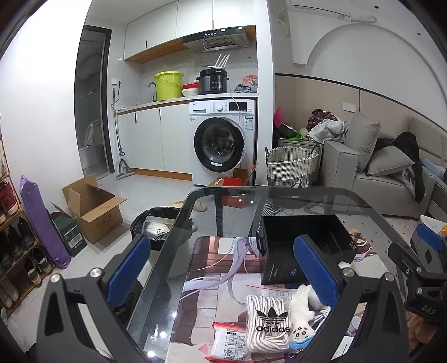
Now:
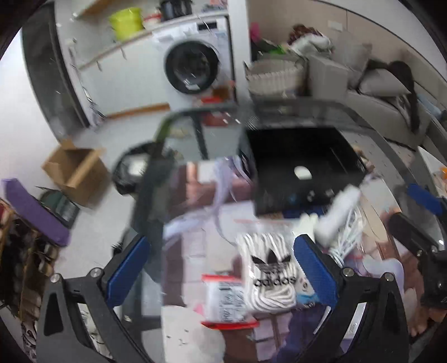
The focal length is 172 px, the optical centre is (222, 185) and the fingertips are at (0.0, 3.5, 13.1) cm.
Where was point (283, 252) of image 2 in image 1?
[282, 311]
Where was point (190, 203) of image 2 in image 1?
[208, 268]
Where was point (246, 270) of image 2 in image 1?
[250, 321]
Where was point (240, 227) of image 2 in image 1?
[249, 291]
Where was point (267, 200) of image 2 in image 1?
[273, 272]
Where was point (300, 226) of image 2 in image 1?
[298, 293]
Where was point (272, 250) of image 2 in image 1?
[273, 308]
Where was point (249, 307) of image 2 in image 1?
[250, 347]
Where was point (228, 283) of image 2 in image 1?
[234, 330]
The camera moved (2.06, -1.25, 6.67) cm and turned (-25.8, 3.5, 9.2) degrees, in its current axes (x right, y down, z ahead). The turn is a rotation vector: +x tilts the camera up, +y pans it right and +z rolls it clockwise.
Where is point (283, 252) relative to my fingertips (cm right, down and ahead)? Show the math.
Match in image 1: (282, 311)
Lens distortion: too large to triangulate
Depth: about 17.7 cm
Right of the camera: about 7.0 cm
Down from the camera: about 7.7 cm
From the fingertips = (right, down, depth) - fingertips = (7.0, 7.7, 17.7) - (0.0, 3.5, 13.1) = (7.0, 4.2, 4.6) cm
Between the fingers? no
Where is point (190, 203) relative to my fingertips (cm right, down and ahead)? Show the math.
Match in image 1: (208, 268)
Lens distortion: too large to triangulate
Depth: about 27.1 cm
Right of the camera: about -5.2 cm
Down from the camera: about 2.9 cm
From the fingertips = (right, down, depth) - fingertips = (-5.2, 2.9, 27.1) - (0.0, 3.5, 13.1) = (-5.2, -0.6, 14.0) cm
Between the fingers? no
